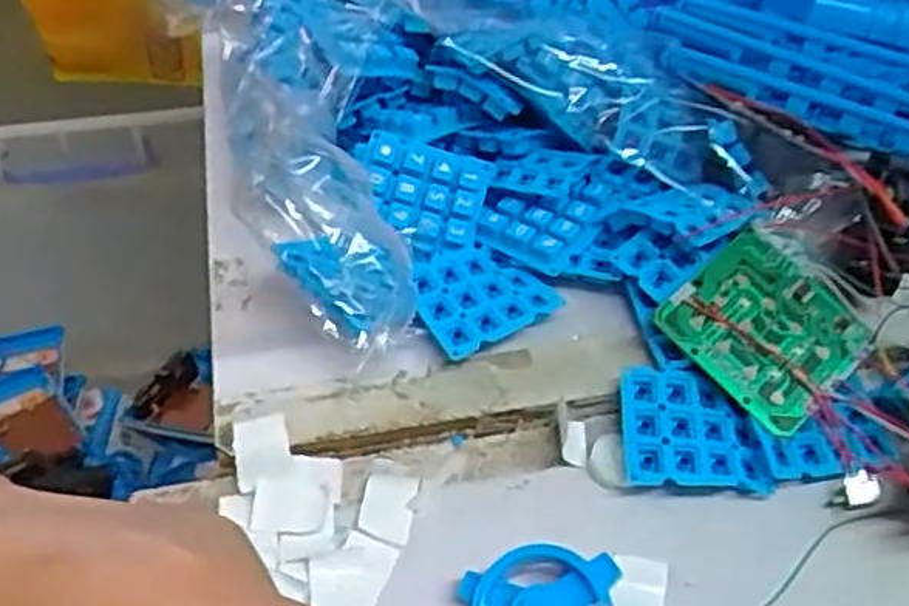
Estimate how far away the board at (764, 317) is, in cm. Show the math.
Opposite edges: (702, 265), (831, 388)
Actual size: about 7.4 cm
Size in the image = sqrt((831 - 702)^2 + (388 - 265)^2) = 178 px
Focal length: about 890 px
Distance from the camera = focal length * actual size / size in the image = 890 * 7.4 / 178 = 37.0 cm
